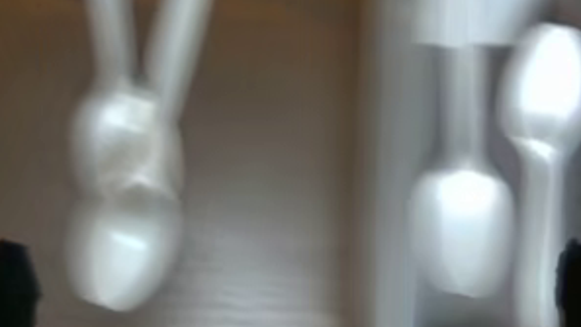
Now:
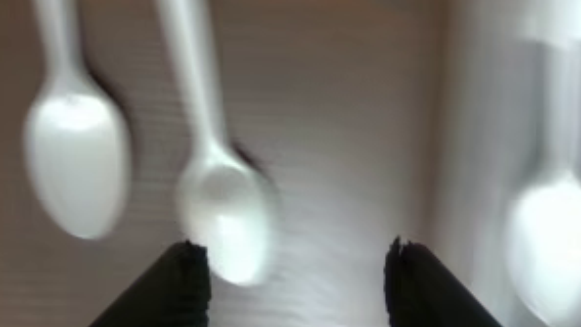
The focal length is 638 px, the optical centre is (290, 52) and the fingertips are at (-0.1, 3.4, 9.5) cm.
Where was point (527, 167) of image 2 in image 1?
[429, 155]
